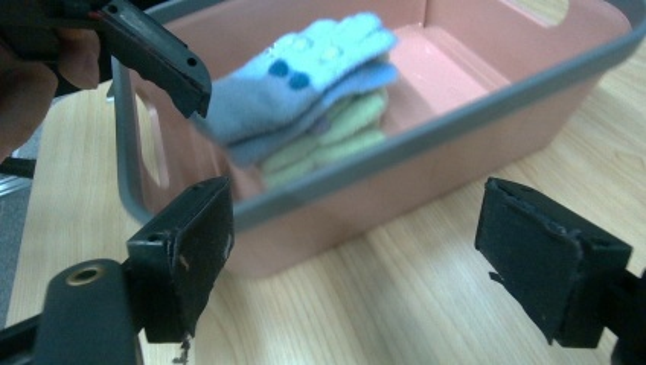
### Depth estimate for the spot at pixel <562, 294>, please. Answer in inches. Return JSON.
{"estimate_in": 2.6}

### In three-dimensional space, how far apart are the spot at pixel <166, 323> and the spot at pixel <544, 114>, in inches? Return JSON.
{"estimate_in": 8.0}

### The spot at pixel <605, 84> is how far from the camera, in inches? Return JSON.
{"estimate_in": 9.7}

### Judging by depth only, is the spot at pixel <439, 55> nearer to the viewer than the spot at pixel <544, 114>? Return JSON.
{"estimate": false}

